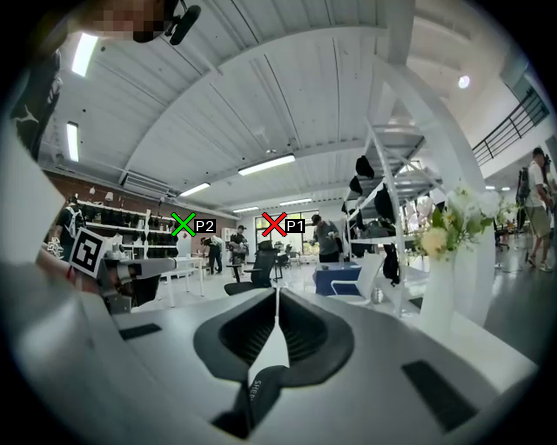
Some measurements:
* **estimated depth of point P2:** 4.32 meters.
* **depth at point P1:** 4.94 meters.
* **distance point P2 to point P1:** 3.53 meters.
